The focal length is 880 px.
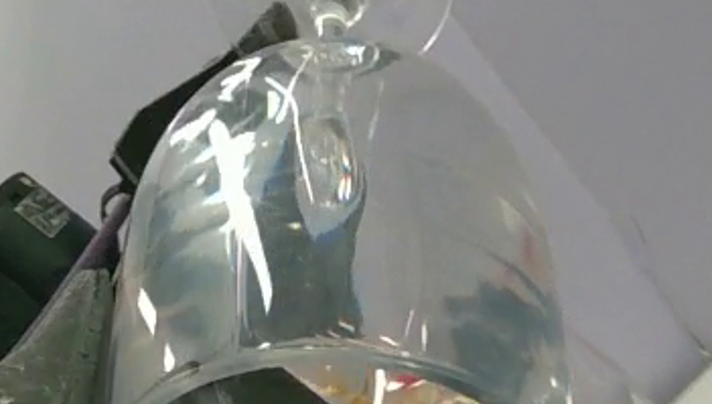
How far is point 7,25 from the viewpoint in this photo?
2.598ft

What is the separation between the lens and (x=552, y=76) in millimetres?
917

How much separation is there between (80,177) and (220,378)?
0.745m

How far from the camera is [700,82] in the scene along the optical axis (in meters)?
0.790

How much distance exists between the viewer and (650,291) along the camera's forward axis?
1.021 meters

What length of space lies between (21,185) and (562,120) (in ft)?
2.212

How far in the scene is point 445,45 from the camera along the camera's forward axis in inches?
37.69

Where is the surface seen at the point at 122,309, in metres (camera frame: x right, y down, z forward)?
(-0.033, 0.015, 0.123)

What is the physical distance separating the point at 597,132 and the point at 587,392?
13.84 inches

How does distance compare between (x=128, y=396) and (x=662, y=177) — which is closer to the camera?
(x=128, y=396)

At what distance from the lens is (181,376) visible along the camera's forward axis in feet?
0.339

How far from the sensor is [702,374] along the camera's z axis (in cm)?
102.6

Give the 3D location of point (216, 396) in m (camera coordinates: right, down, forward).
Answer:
(-0.015, 0.021, 0.094)

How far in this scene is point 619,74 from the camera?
0.848 metres

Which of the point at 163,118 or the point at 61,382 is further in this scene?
the point at 163,118

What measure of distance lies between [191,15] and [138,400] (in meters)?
0.792

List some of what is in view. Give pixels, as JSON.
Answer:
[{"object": "glass", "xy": [325, 230]}]
